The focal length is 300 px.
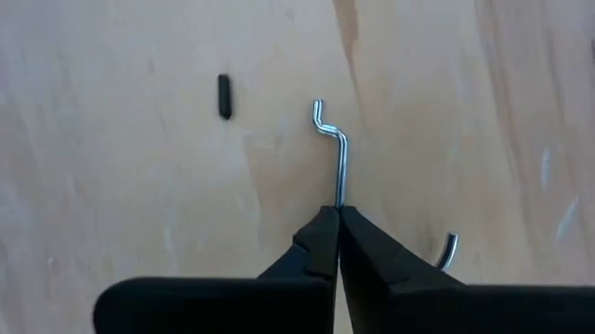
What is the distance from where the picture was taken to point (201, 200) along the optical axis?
11.5cm

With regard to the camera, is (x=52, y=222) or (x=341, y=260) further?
(x=52, y=222)

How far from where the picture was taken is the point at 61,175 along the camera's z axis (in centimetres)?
12.1

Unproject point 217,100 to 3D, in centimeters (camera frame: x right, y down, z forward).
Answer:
(-3.1, -2.6, 11.0)

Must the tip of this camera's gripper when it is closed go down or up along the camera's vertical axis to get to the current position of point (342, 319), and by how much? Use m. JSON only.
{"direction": "down", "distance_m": 0.038}

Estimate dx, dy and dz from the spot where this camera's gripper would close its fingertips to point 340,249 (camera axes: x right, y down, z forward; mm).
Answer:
(2, 4, -21)

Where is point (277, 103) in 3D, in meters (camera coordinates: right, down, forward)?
(-0.008, -0.024, 0.108)

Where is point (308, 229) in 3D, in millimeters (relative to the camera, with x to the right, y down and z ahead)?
(2, 17, 84)

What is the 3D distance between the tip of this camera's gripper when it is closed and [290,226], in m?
0.014

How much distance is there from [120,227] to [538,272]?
0.517ft

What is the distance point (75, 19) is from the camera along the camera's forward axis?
4.46 inches

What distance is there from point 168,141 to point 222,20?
0.160 feet

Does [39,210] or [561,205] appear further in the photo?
[39,210]

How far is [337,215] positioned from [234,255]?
4.6cm

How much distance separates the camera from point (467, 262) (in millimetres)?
107

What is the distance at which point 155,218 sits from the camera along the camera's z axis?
118 millimetres

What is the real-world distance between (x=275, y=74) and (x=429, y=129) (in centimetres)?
5.7

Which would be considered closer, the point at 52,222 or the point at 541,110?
the point at 541,110

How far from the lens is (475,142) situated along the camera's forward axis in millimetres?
102

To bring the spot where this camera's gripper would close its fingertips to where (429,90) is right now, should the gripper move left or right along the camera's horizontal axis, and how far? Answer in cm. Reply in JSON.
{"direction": "right", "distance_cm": 3.4}

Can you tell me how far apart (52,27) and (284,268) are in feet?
0.426

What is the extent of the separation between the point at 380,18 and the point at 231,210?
0.284 feet

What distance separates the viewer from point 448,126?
0.337 feet

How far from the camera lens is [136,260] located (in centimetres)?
12.1

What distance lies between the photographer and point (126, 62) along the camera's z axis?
0.370 feet
